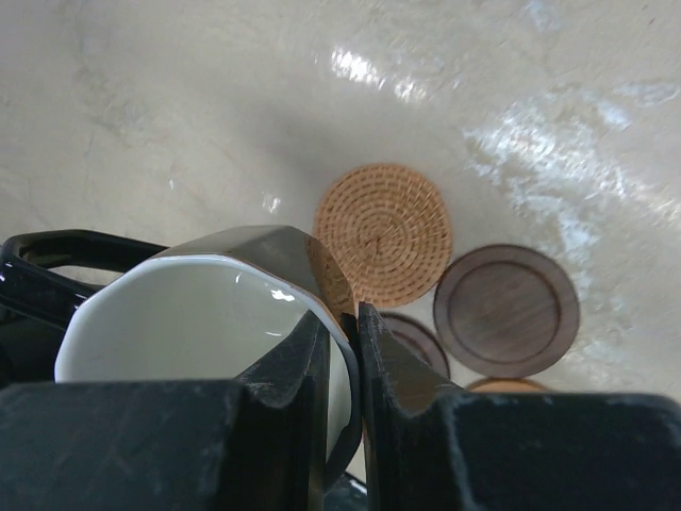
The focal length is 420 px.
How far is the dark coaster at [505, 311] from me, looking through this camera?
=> around 10.6 inches
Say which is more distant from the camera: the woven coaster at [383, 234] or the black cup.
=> the woven coaster
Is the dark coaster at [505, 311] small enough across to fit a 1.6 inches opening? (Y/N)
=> N
